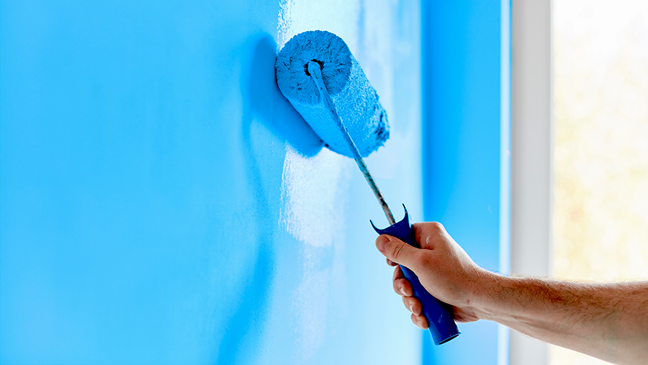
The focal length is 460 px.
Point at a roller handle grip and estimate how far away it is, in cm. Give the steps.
Location: (426, 300)
Edges: (394, 223), (448, 340)
Span in pixels = sqrt((448 - 394)**2 + (340 - 223)**2) = 129 px
Actual span ~ 12.3 cm
Depth = focal length * actual span / span in pixels = 460 * 12.3 / 129 = 43.9 cm
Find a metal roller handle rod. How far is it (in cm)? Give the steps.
Location: (347, 137)
Edges: (308, 62), (393, 223)
Span in pixels = sqrt((393 - 308)**2 + (223 - 62)**2) = 182 px
Actual span ~ 17.1 cm
Depth = focal length * actual span / span in pixels = 460 * 17.1 / 182 = 43.2 cm
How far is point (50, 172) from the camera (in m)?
0.265
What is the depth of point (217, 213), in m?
0.374
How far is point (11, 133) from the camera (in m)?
0.251
